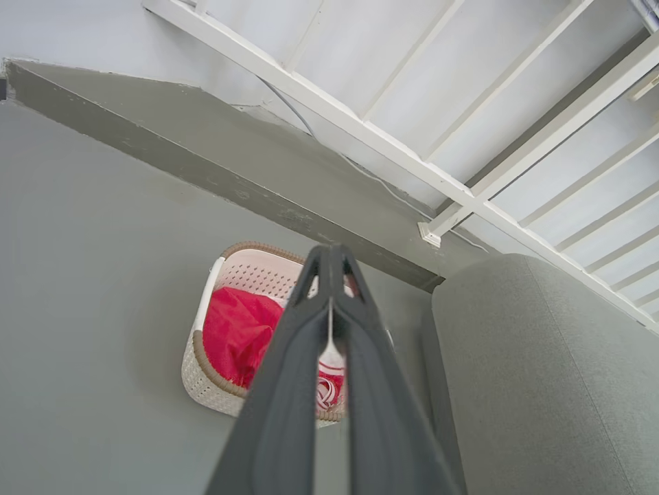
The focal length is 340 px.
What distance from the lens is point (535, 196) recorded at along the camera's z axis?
108.8 cm

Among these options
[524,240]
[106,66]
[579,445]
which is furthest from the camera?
[524,240]

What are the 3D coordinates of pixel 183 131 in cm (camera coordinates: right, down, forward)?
(-29.2, -23.3, 65.1)

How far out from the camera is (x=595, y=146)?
942 mm

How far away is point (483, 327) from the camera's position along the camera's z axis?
0.605m

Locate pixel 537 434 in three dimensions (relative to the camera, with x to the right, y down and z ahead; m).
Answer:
(0.283, 0.254, 0.459)

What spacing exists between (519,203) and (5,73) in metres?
1.332

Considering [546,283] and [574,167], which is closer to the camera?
[546,283]

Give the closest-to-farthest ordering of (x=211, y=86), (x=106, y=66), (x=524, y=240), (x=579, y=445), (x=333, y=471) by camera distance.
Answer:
(x=579, y=445) → (x=333, y=471) → (x=106, y=66) → (x=211, y=86) → (x=524, y=240)

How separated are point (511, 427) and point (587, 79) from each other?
0.933 m

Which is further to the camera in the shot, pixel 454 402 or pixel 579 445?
pixel 454 402

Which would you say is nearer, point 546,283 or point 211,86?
point 546,283

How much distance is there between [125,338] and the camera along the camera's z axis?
0.453 meters

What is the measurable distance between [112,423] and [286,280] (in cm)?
30.0

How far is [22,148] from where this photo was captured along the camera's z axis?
514 mm

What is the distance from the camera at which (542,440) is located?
0.451m

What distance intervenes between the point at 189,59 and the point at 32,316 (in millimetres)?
590

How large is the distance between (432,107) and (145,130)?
756 mm

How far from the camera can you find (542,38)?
0.614 meters

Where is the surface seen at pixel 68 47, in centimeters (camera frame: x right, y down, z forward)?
(-45.5, -35.0, 53.8)

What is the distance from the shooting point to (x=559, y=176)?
102.9 centimetres

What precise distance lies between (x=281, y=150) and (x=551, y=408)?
72.3 centimetres

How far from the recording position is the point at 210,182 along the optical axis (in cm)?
68.0
